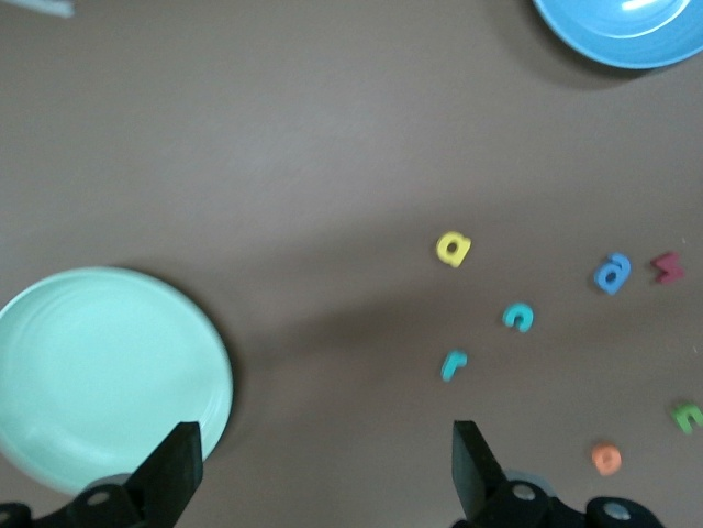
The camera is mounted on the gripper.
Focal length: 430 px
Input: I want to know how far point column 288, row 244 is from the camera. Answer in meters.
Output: 0.357
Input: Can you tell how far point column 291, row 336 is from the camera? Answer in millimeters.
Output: 371
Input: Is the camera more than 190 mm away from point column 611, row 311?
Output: yes
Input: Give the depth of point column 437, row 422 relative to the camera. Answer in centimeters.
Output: 39.5
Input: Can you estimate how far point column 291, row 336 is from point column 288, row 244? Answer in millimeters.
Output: 80
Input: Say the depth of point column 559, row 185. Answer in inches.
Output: 14.3
